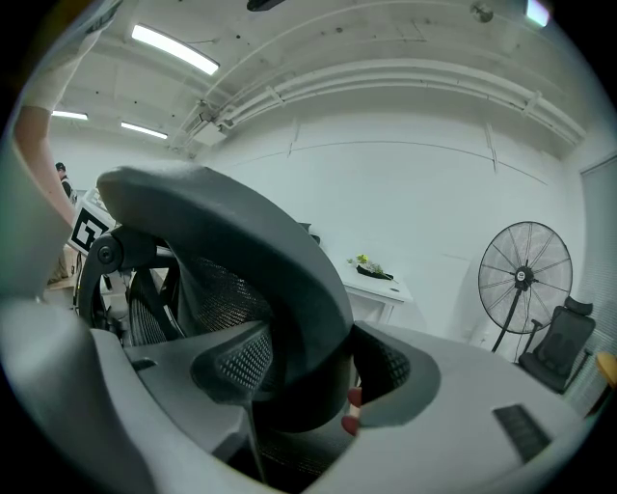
pixel 345,219 depth estimate - 1.7m
pixel 282,200 range from camera - 2.2m
camera depth of the white desk at pixel 377,282 - 1.2m
how much farther pixel 335,200 is than pixel 400,205 - 0.3m
